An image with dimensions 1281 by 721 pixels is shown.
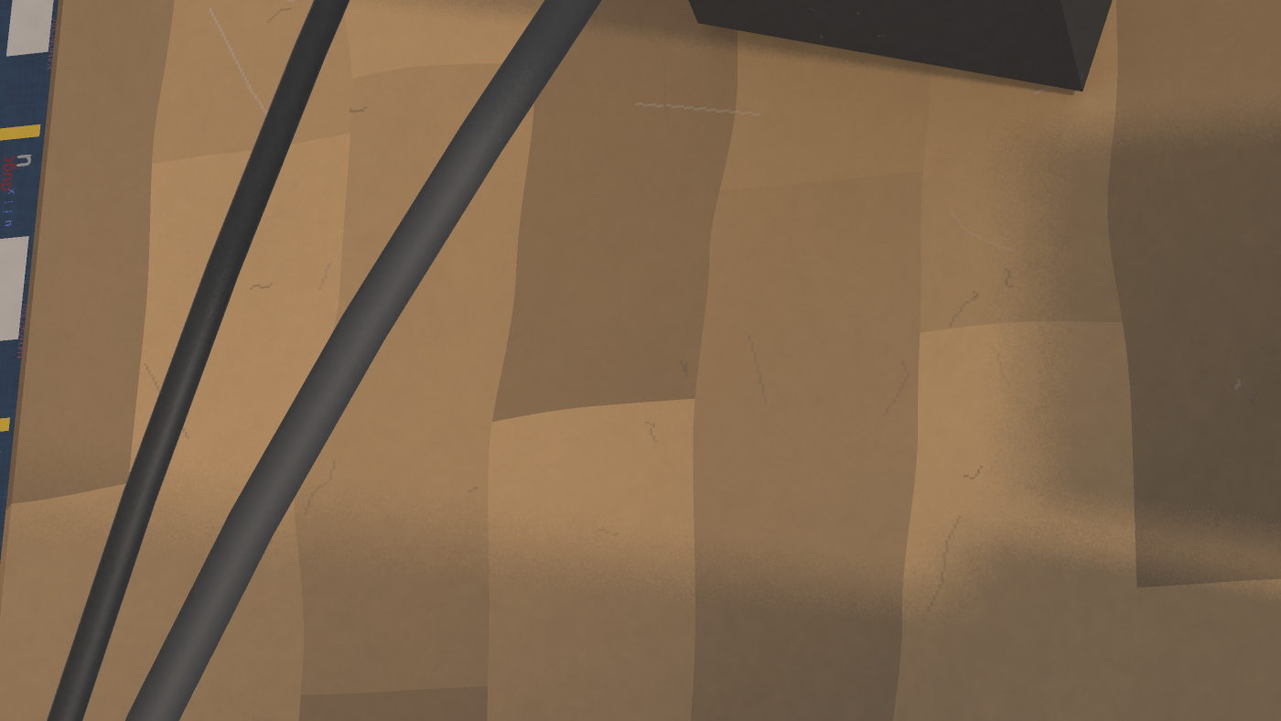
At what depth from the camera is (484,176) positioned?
389 mm

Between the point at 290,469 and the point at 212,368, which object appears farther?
the point at 212,368

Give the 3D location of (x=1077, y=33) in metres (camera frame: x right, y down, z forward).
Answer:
(0.082, -0.061, 0.693)

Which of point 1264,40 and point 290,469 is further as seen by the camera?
point 1264,40

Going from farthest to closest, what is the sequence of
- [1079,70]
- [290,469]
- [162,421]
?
[1079,70] → [162,421] → [290,469]

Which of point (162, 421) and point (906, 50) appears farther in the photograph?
point (906, 50)

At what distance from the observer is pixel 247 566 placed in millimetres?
384

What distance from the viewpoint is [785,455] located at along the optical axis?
0.69 metres

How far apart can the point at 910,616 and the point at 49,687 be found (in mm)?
165

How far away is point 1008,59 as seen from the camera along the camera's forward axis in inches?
27.71

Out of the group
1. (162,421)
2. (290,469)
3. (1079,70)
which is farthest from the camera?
(1079,70)

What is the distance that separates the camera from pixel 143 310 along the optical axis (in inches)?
28.93

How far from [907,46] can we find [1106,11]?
0.04 metres

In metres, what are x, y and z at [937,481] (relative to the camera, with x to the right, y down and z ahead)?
(0.054, 0.022, 0.679)

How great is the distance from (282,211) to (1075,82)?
0.16 metres

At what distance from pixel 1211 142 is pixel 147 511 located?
0.31 metres

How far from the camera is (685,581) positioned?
0.68 m

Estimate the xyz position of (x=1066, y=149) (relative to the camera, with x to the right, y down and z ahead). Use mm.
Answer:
(81, -40, 703)

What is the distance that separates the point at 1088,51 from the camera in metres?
0.70

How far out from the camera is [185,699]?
386 mm

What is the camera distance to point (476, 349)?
71.4 cm

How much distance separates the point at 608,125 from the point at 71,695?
0.31 meters

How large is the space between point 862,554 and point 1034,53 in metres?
0.10
